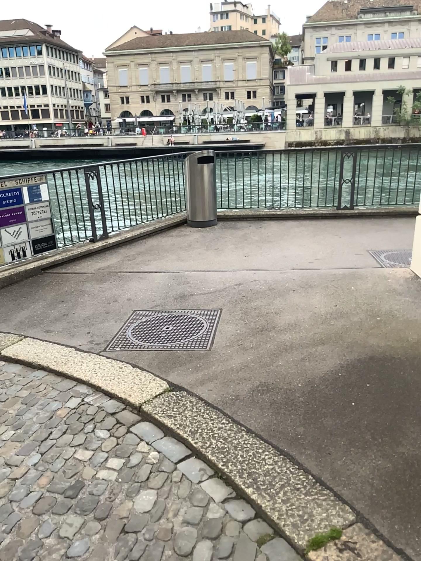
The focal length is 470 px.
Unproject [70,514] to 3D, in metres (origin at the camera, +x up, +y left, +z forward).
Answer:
(-1.03, 0.60, 1.99)

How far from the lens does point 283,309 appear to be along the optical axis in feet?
12.9

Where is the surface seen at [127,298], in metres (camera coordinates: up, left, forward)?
(-0.23, 0.78, 4.43)

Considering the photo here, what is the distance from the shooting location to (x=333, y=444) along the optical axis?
7.49ft

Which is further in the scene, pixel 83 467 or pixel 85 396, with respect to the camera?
pixel 85 396

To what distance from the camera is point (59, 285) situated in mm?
4906

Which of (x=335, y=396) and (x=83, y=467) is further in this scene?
(x=335, y=396)

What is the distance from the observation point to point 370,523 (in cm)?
183

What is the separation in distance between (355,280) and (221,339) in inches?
66.4

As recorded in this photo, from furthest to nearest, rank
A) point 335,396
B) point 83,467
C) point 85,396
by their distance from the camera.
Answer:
point 85,396 > point 335,396 > point 83,467

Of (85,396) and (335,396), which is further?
(85,396)

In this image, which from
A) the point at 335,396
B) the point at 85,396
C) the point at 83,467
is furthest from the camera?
the point at 85,396

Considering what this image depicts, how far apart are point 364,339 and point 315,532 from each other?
1.73 metres

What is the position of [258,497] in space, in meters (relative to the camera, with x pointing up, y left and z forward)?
(-0.97, -0.21, 2.02)

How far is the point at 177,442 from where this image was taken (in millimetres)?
2443

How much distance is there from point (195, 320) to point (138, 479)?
1.79m

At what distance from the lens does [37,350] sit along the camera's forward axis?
3.57 m

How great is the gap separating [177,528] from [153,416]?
0.82 m

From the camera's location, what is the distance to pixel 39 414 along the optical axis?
275 centimetres

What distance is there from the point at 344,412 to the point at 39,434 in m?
1.67

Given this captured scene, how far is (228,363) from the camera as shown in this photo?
3137mm

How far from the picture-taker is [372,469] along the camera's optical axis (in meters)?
2.11

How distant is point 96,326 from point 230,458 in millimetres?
1956
